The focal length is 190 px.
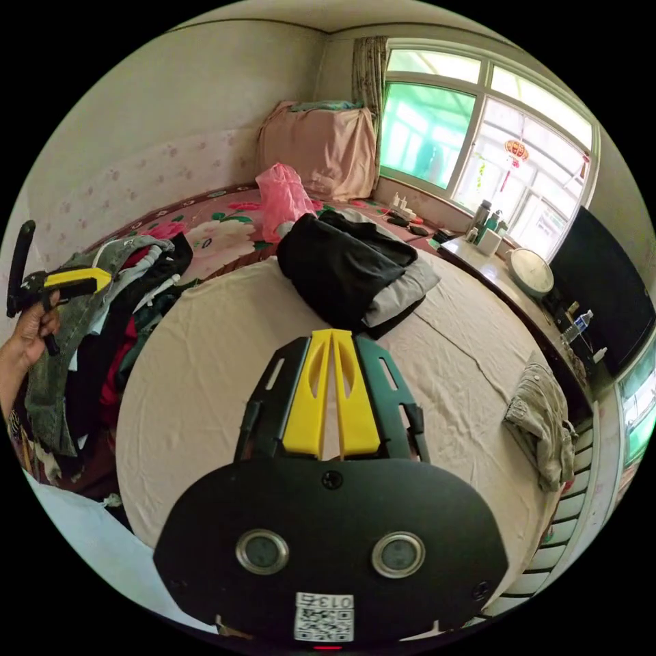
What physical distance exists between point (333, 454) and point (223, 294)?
1.380 ft

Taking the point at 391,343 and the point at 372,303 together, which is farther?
the point at 391,343

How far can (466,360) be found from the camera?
0.410 metres

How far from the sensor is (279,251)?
474mm

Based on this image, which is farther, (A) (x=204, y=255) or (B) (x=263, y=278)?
(A) (x=204, y=255)

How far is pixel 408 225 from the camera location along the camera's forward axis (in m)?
1.105

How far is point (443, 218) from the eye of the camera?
3.798ft

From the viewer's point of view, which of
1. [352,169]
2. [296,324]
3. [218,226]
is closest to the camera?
[296,324]

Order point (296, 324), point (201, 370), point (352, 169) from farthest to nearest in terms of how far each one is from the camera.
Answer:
point (352, 169) → point (296, 324) → point (201, 370)

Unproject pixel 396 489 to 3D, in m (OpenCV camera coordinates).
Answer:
(0.019, 0.044, 0.040)

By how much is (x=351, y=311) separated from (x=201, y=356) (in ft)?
1.017

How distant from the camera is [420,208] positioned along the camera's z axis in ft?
4.115

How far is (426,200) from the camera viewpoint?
3.897 ft

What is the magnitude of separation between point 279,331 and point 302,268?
158 mm

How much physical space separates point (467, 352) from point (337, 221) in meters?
0.508

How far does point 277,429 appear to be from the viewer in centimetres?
6.3

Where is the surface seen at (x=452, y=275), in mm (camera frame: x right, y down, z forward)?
(504, -232, 665)

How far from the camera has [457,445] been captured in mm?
282

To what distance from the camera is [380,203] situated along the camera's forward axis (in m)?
1.439

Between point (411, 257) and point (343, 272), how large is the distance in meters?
0.198

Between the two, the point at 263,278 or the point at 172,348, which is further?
the point at 263,278

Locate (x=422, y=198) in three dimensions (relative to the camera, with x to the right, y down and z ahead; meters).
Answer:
(0.751, -1.065, 1.197)
